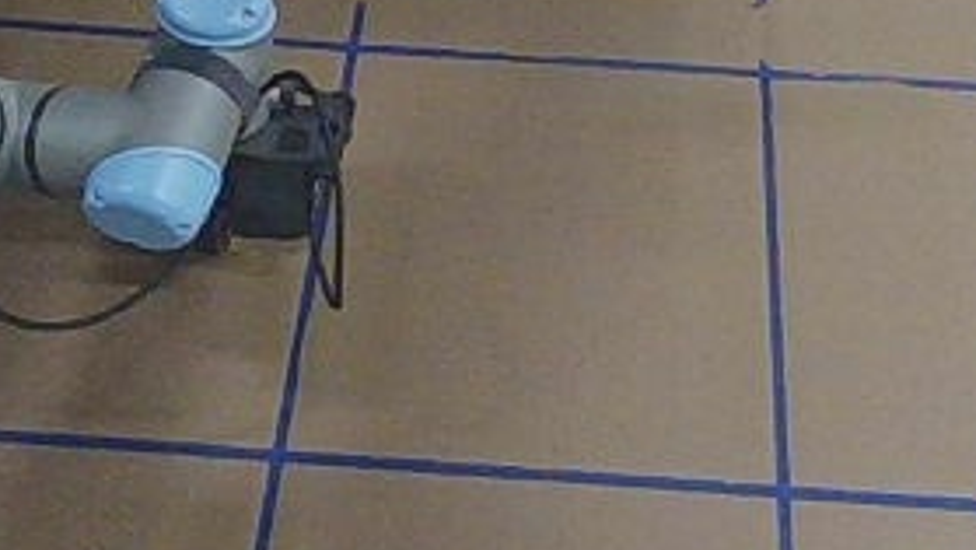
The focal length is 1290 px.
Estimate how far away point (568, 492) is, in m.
1.007
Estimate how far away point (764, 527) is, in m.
0.990
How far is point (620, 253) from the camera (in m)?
1.126
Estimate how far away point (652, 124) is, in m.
1.201
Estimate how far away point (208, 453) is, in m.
1.022
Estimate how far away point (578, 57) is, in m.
1.247
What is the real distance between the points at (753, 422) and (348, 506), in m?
0.328
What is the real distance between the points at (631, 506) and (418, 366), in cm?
20.5
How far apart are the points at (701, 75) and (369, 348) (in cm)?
40.9
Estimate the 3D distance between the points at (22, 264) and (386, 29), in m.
0.395
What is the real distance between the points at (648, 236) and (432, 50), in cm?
28.4
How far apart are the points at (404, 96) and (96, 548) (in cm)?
46.8
